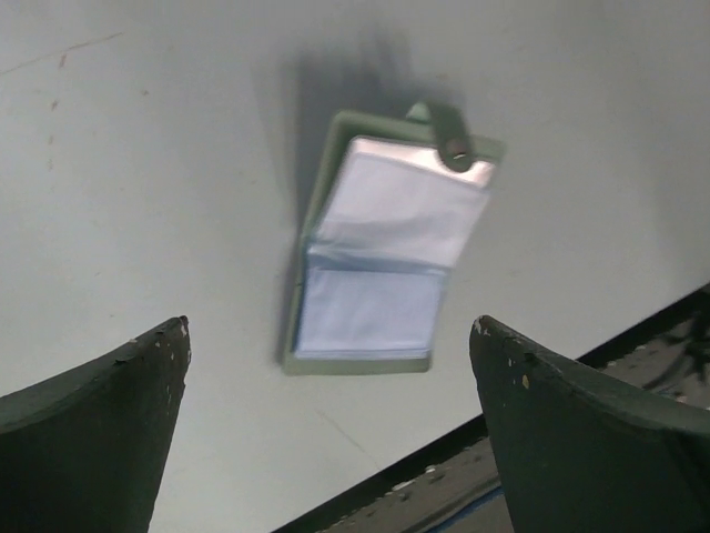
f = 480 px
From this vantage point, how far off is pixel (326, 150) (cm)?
25.8 cm.

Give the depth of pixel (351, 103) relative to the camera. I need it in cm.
26.0 cm.

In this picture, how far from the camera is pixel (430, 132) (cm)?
24.6 cm.

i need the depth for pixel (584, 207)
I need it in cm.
34.8 cm.

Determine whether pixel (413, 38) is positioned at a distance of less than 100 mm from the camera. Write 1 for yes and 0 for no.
0

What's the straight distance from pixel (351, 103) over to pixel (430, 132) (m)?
0.048 m.

